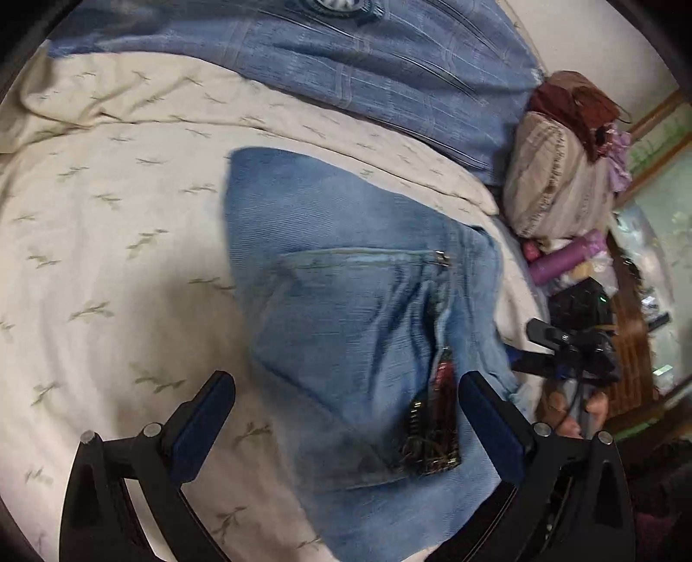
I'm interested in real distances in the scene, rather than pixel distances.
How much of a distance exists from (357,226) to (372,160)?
205 mm

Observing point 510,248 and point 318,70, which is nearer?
point 318,70

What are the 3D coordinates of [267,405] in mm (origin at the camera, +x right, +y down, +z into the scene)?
(-34, 47, 105)

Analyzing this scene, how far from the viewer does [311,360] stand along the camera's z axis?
0.331 feet

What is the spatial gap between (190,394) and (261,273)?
0.218 ft

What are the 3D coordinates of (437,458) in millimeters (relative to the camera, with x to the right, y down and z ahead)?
(42, 72, 98)

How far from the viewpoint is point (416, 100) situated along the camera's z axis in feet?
1.070

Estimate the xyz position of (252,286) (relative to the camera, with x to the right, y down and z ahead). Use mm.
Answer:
(-40, -5, 110)

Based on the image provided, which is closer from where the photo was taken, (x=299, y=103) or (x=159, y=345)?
(x=159, y=345)

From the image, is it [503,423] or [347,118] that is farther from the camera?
[347,118]

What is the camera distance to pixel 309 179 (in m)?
0.121

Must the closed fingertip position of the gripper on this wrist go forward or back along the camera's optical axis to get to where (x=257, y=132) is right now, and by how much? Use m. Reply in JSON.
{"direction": "forward", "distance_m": 0.074}

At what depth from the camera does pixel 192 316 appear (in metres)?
0.118

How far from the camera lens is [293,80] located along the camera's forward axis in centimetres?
23.1

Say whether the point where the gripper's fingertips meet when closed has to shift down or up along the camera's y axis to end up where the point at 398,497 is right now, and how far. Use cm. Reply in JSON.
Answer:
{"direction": "down", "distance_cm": 5.5}

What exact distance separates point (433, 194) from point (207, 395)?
1.140 ft

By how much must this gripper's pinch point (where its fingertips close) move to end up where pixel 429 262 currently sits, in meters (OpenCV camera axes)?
(0.046, -0.054, 0.007)

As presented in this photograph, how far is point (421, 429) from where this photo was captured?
10.2cm

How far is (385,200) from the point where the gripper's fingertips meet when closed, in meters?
0.091

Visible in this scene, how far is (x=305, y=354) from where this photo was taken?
0.101 meters

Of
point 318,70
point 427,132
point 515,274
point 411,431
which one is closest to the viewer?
point 411,431

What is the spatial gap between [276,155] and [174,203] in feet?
0.245

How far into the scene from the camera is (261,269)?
0.363 feet

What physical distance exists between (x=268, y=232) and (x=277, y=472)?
11.6 centimetres

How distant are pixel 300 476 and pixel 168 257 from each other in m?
0.129

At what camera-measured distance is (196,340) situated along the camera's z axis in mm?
114

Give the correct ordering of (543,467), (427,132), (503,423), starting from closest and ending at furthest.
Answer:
(543,467) → (503,423) → (427,132)
